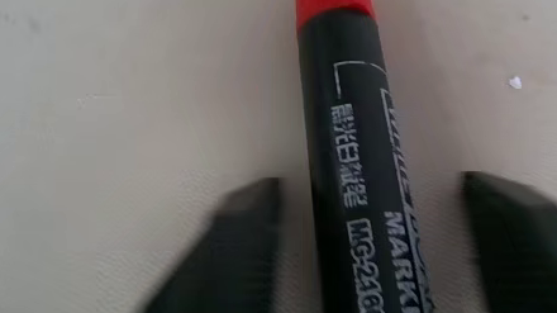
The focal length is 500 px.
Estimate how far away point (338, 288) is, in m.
0.08
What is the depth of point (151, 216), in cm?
10.5
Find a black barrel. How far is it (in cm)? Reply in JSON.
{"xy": [352, 214], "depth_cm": 8.1}
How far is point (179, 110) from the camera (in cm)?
11.6
